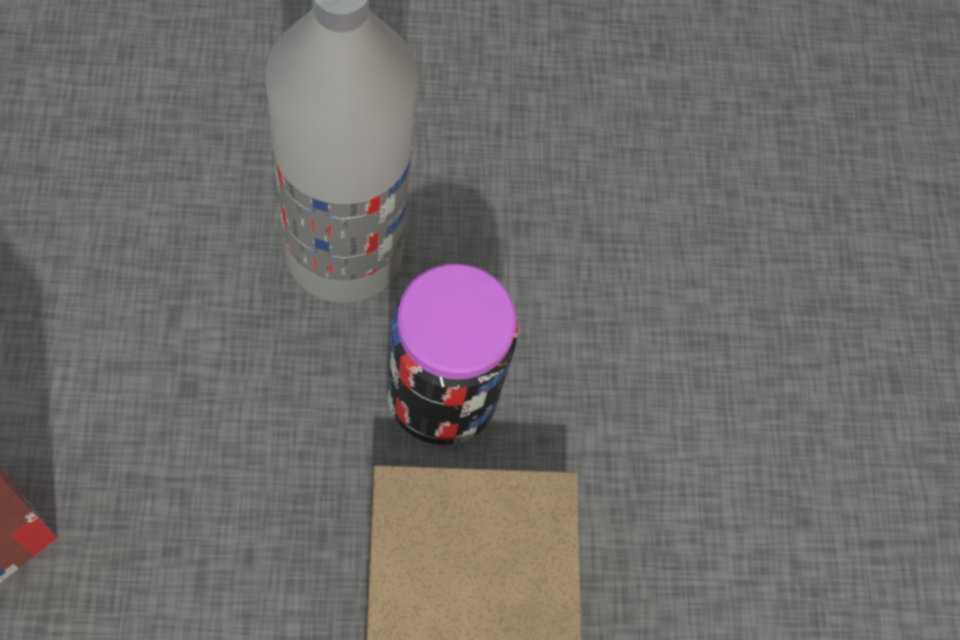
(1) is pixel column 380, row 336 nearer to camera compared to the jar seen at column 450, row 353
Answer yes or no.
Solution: no
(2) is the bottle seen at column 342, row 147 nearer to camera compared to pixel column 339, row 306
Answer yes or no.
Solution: yes
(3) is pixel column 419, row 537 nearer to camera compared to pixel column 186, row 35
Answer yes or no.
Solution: yes
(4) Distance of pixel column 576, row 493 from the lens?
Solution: 83.3 cm
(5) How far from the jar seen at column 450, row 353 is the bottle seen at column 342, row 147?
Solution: 14.0 cm
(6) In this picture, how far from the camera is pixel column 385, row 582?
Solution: 79.9 cm
